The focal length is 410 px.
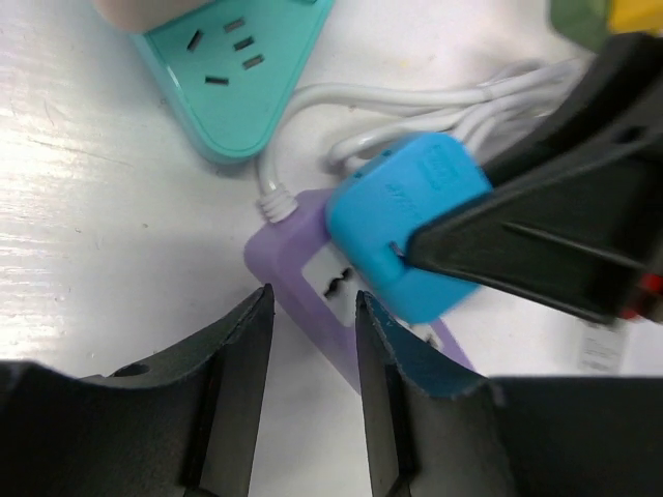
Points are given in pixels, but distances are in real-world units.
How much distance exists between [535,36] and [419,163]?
20.2 cm

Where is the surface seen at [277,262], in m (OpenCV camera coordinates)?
(-0.020, 0.004, 0.156)

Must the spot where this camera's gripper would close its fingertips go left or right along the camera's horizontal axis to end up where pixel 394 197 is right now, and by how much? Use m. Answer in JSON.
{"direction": "right", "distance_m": 0.030}

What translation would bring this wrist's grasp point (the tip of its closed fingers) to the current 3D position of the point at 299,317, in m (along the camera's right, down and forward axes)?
(-0.007, 0.011, 0.026)

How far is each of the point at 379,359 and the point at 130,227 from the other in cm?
11.3

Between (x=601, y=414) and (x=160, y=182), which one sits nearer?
(x=601, y=414)

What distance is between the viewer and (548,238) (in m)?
0.148

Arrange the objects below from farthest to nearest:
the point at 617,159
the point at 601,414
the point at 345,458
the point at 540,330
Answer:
the point at 540,330
the point at 345,458
the point at 617,159
the point at 601,414

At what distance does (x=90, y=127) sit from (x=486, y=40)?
228mm

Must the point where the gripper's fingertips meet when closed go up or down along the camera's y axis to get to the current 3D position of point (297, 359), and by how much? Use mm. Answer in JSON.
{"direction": "down", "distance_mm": 34}

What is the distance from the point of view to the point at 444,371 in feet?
0.252

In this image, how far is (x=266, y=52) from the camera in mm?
139

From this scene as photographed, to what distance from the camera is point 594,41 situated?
288mm

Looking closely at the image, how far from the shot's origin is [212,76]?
13.4 cm

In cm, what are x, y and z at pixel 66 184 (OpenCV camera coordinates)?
(-9.3, -2.3, 14.1)

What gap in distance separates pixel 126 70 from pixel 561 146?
0.547ft

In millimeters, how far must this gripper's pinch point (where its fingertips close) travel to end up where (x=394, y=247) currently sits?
37

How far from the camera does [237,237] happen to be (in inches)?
6.88

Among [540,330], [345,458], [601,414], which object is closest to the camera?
[601,414]

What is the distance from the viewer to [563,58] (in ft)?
0.959

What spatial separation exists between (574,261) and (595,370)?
216mm

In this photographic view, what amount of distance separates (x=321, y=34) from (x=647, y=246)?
160 mm

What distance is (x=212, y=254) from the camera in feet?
0.556

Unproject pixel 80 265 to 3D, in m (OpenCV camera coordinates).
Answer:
(-0.090, 0.005, 0.145)

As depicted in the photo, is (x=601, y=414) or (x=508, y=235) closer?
(x=601, y=414)

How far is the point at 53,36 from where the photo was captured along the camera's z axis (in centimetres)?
13.7

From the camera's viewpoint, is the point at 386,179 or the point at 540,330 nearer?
the point at 386,179
